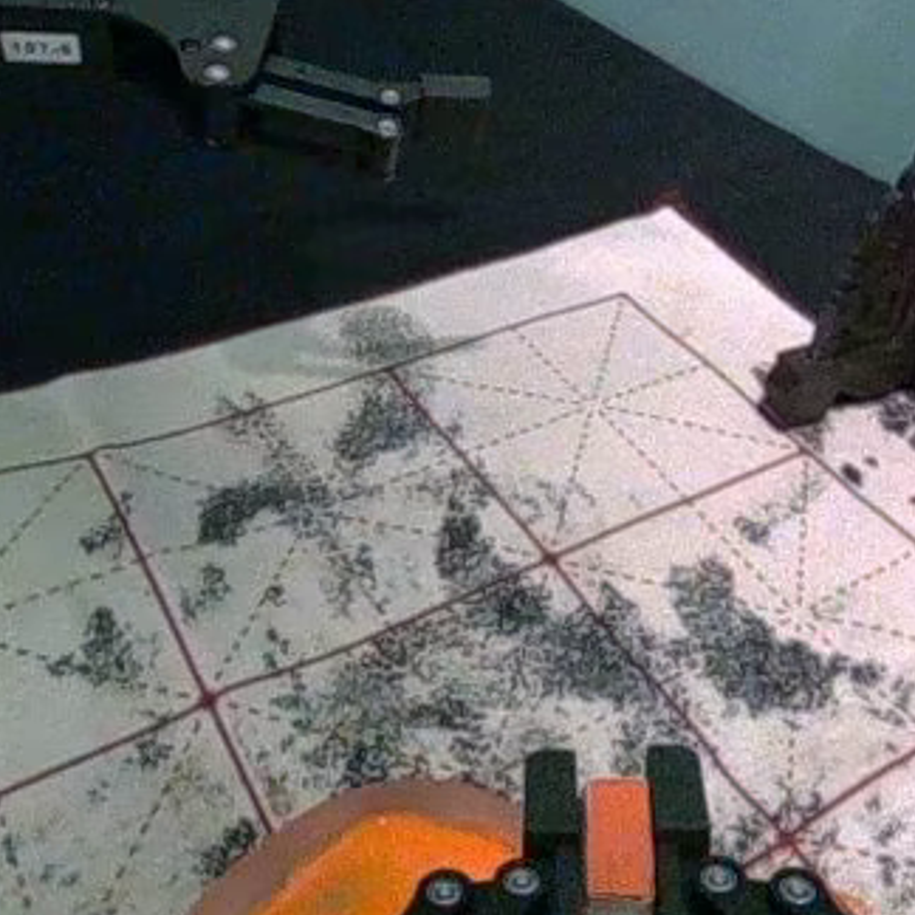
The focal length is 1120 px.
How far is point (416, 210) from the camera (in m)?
0.455
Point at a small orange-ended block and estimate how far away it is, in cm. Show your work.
Pixel: (617, 806)
Opposite edges: (619, 780), (619, 899)
Size in pixels = 899 - 780 = 119 px
Real size ≈ 1.6 cm
Distance = focal length × real size / size in pixels = 1120 × 1.6 / 119 = 15.1 cm
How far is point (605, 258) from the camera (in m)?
0.436
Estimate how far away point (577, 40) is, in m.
0.607
